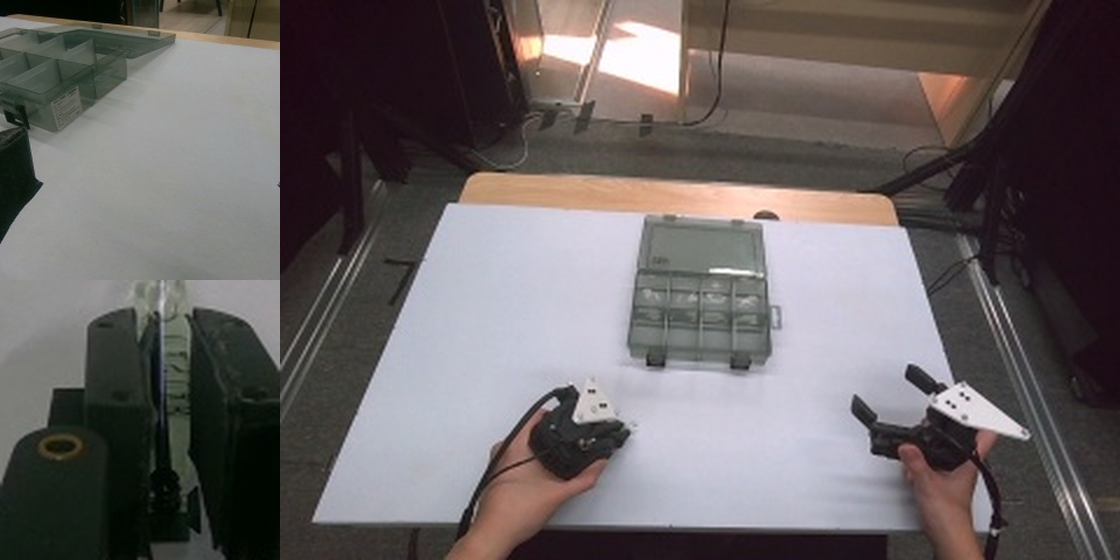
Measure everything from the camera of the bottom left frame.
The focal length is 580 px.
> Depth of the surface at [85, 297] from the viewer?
11.7 cm
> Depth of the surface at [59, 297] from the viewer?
11.6 cm
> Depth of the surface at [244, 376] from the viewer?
8.2 cm
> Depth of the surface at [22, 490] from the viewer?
6.6 cm
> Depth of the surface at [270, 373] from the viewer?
8.3 cm
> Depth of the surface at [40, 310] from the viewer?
11.5 cm
